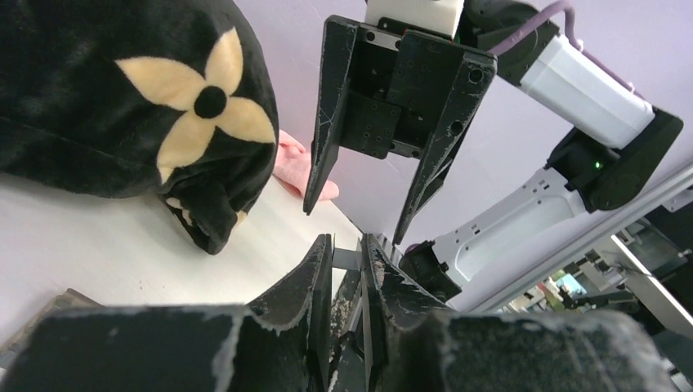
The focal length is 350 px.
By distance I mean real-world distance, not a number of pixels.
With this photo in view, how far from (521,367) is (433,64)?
22.3cm

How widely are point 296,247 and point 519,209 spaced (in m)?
0.32

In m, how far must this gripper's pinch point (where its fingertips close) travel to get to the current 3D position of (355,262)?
0.01

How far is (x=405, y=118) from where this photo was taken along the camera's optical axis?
0.865 feet

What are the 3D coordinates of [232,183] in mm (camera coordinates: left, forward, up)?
(127, 376, 15)

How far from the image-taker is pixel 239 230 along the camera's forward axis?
469mm

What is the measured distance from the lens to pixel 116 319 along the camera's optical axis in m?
0.03

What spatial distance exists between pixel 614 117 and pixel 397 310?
42.5cm

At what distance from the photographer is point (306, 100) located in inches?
31.62

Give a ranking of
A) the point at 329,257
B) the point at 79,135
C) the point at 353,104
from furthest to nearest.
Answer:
the point at 79,135 > the point at 353,104 > the point at 329,257

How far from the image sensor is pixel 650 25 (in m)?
0.64

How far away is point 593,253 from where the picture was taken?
3.082 feet

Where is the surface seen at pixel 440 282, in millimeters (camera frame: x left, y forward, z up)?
(-122, 488, -119)

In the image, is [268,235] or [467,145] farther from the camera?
[467,145]

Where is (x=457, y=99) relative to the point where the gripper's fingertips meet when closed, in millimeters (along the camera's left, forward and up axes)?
(-67, 68, 79)

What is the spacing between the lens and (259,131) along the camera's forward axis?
37.8cm

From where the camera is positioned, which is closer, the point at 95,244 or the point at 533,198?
the point at 95,244

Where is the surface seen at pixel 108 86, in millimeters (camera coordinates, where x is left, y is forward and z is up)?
(195, 279, 88)

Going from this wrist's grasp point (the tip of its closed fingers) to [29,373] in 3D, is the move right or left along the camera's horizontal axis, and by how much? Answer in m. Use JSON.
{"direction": "left", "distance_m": 0.026}

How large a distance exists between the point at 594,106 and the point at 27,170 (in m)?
0.52

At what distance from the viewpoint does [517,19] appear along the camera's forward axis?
291mm

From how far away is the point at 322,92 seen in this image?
9.08 inches

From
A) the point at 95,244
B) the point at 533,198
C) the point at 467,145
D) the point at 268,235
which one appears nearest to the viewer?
the point at 95,244

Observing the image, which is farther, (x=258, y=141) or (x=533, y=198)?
(x=533, y=198)

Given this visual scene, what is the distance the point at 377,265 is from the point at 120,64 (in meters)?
0.29

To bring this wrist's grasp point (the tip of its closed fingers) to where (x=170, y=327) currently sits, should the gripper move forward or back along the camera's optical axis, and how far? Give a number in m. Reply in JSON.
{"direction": "back", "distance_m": 0.116}

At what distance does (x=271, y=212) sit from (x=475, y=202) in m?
0.47
